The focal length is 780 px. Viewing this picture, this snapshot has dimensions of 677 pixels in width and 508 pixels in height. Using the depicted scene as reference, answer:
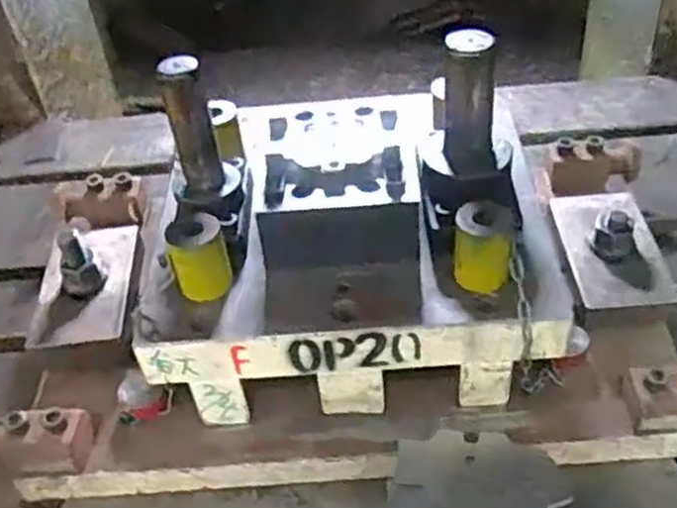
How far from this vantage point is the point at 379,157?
617 mm

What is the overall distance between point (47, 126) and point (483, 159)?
717 millimetres

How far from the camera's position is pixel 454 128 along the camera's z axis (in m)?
0.618

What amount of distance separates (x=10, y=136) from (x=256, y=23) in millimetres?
1233

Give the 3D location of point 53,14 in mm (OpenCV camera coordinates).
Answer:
(-418, -347, 1204)

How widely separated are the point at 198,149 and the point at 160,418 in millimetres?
220

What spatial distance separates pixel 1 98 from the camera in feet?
3.583

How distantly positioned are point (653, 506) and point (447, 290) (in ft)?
0.754

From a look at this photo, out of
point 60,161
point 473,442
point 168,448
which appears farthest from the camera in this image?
point 60,161

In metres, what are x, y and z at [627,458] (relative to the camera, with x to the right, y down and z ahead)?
(0.230, 0.164, 0.597)

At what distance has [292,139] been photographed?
64.0 cm

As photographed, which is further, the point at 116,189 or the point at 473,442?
the point at 116,189

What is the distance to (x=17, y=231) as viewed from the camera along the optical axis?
3.023 feet

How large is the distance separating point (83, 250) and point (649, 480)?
517 mm

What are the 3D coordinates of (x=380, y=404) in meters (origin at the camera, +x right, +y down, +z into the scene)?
(0.034, 0.122, 0.615)

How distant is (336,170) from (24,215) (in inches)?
19.13

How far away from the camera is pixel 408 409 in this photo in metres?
0.627

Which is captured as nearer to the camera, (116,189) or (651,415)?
(651,415)

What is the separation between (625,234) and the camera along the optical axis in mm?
697

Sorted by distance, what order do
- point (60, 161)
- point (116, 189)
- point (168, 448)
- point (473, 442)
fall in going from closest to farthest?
1. point (473, 442)
2. point (168, 448)
3. point (116, 189)
4. point (60, 161)

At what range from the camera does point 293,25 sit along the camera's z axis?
87.23 inches

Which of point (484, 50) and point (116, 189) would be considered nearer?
point (484, 50)

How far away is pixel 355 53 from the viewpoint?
2.005m
